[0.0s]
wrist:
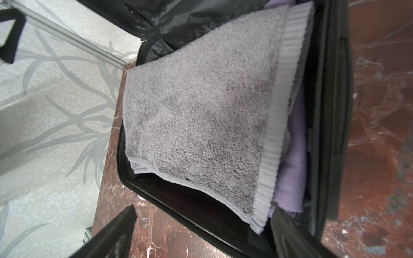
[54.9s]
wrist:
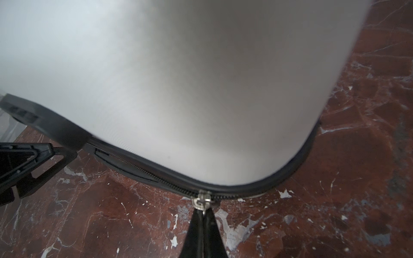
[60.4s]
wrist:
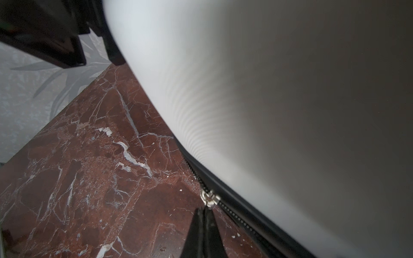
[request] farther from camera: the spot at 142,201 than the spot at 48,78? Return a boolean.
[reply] False
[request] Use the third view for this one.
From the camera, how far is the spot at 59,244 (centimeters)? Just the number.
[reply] 22.2
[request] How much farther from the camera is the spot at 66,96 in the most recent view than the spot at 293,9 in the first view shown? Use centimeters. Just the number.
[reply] 31.7
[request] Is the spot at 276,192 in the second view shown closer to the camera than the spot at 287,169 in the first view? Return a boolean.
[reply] False
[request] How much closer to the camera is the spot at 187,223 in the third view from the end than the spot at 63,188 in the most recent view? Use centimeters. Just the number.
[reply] 8.5
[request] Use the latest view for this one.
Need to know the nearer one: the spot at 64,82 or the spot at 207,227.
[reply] spot at 207,227
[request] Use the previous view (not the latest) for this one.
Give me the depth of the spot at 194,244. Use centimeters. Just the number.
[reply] 6.3
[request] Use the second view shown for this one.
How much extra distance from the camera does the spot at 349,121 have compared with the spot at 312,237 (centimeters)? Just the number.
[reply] 3.7
